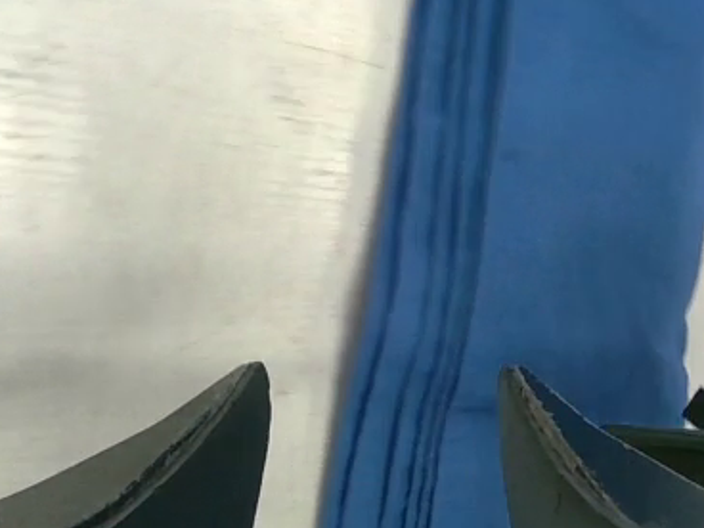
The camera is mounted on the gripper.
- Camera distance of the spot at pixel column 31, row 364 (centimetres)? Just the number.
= 22.8
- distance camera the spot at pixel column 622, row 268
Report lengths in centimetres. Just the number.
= 30.7
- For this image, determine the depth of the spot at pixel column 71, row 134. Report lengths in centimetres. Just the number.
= 23.0
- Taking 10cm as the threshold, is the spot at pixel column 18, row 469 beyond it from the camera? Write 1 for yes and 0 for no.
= 1
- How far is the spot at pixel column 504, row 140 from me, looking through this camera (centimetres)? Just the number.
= 26.6
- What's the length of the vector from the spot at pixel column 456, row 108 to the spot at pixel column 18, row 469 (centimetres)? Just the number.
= 18.5
